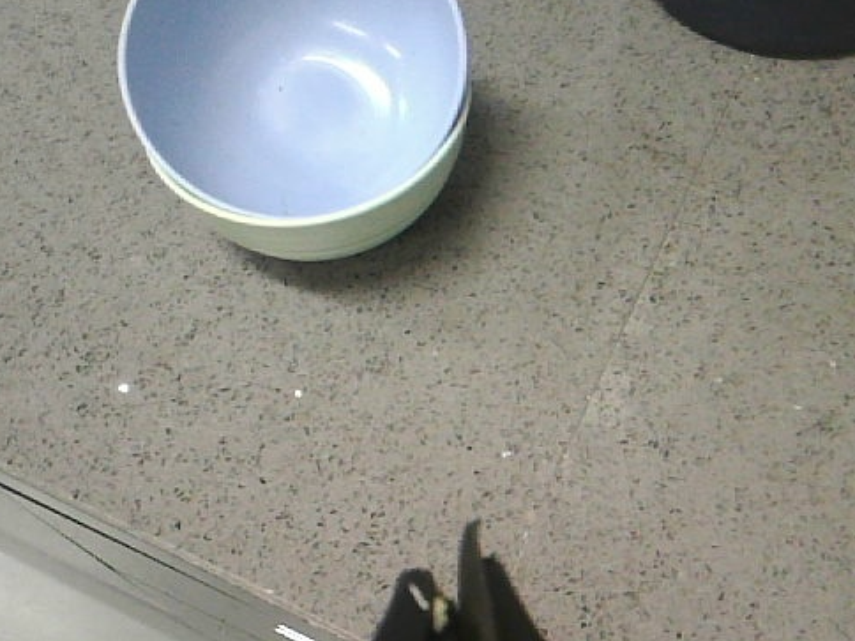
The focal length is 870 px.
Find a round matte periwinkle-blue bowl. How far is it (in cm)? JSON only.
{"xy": [288, 106], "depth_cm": 38.8}
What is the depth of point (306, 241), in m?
0.332
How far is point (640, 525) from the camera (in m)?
0.315
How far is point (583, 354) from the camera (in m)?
0.350
